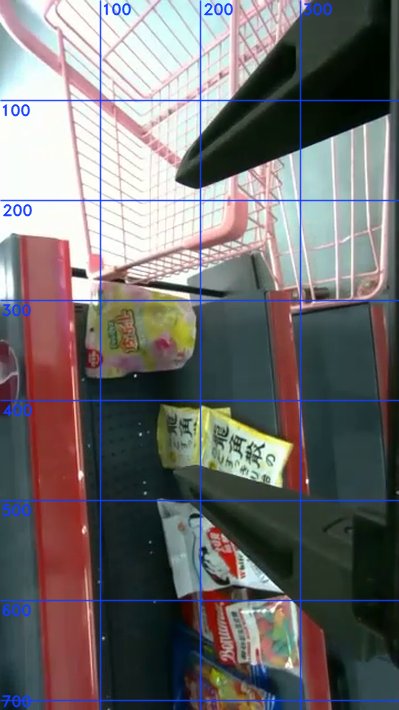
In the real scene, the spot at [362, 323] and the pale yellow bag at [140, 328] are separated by 0.556 meters, point to point.
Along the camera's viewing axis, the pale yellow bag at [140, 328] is 0.664 meters out.
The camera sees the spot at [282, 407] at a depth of 0.615 meters.
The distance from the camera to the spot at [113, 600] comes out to 0.676 meters.
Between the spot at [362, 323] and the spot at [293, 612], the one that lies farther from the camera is the spot at [362, 323].
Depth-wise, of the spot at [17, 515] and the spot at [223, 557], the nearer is the spot at [17, 515].
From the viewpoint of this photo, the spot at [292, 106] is 0.082 meters away.
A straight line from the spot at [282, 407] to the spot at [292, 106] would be 0.565 meters long.
